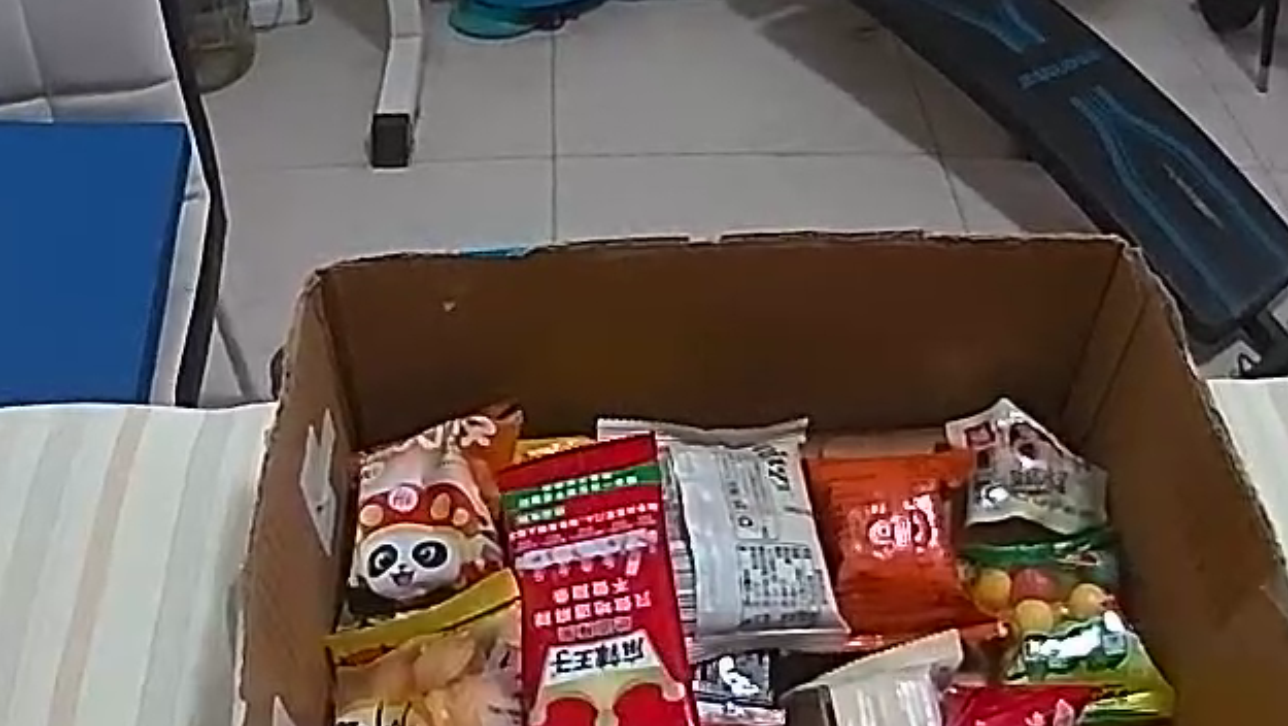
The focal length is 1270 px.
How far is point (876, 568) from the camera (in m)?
0.433
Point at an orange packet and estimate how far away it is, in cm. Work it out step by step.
Pixel: (883, 529)
Opposite edges: (888, 455), (890, 639)
Size in the image = sqrt((890 - 888)^2 + (639 - 455)^2) = 184 px
True size: about 6.8 cm
Distance from the camera = focal length * true size / size in the image = 1270 * 6.8 / 184 = 46.9 cm
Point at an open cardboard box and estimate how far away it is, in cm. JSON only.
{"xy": [1235, 522], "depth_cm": 37.2}
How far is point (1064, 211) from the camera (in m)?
1.650
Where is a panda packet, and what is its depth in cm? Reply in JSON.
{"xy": [409, 551], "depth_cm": 45.6}
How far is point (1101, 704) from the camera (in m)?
0.402
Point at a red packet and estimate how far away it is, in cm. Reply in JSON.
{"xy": [598, 623], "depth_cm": 40.9}
